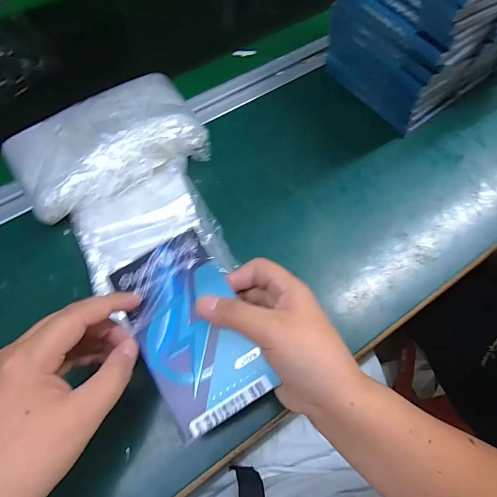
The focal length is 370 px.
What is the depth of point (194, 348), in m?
0.26
